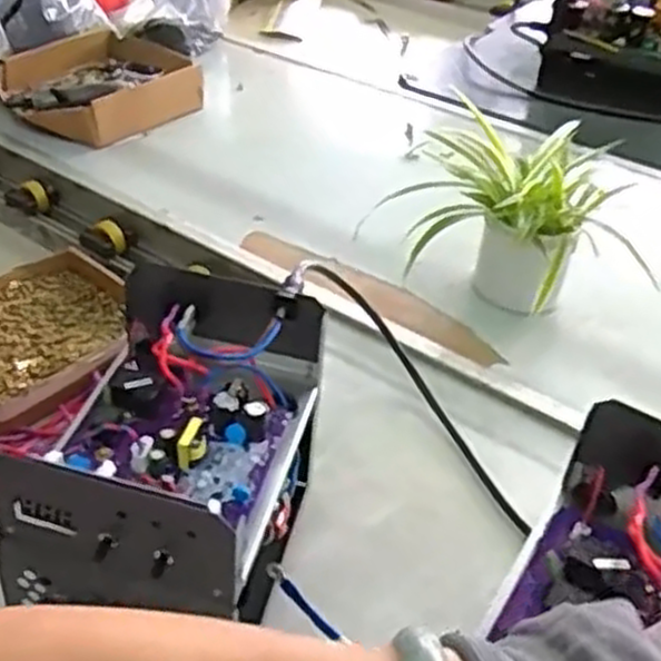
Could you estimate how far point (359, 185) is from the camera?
1495 millimetres

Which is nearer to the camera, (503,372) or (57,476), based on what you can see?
(57,476)

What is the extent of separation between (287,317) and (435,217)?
36.2cm

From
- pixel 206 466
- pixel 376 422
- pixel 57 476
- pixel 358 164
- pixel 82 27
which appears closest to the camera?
pixel 57 476

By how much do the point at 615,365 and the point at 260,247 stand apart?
1.343 ft

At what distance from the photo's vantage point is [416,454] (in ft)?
2.512

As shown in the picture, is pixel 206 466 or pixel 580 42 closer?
pixel 206 466

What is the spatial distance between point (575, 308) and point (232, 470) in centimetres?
50.9

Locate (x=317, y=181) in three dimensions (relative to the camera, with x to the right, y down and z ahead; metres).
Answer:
(-0.024, -0.260, 1.493)

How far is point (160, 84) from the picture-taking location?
1.237 m

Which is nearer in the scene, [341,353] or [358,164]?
[341,353]

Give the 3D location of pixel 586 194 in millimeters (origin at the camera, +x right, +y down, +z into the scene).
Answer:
(261, -143, 917)

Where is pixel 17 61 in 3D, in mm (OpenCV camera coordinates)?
(-486, -417, 1266)

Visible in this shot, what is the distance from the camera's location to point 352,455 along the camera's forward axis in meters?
0.758

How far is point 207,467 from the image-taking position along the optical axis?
55.3 centimetres

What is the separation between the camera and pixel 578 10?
1.339 metres

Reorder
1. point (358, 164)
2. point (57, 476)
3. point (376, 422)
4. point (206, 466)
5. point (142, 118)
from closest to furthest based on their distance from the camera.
point (57, 476) → point (206, 466) → point (376, 422) → point (142, 118) → point (358, 164)

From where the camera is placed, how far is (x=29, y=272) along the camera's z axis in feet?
3.269

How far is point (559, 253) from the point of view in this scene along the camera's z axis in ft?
2.869

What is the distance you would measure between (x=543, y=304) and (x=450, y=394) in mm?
148

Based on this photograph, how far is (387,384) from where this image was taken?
2.748ft

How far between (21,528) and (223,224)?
0.590 metres

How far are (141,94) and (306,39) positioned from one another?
732 millimetres
